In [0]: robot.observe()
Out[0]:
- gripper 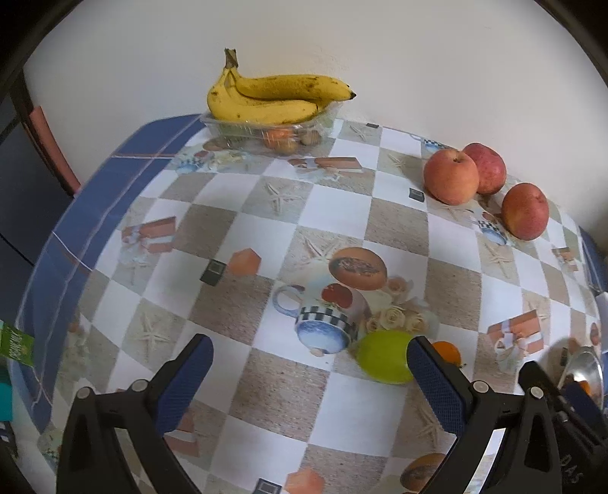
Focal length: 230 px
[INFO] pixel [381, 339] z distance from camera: 15 centimeters
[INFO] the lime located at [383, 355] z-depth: 14 centimeters
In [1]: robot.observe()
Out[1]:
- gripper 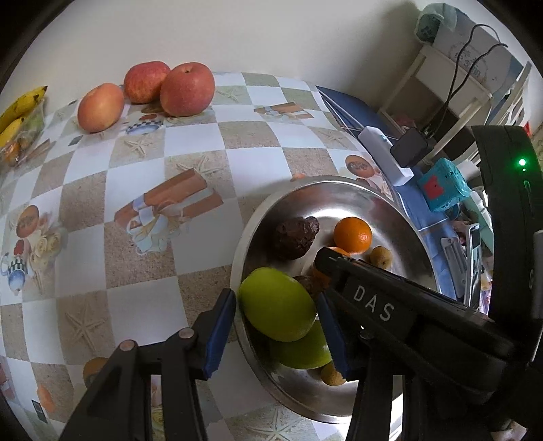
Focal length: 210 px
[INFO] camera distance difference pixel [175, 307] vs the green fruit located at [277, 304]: 3 centimeters
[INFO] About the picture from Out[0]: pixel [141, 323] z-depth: 18 centimeters
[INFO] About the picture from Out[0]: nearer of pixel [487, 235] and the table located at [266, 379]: the table located at [266, 379]
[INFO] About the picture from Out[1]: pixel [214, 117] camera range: 23 centimeters
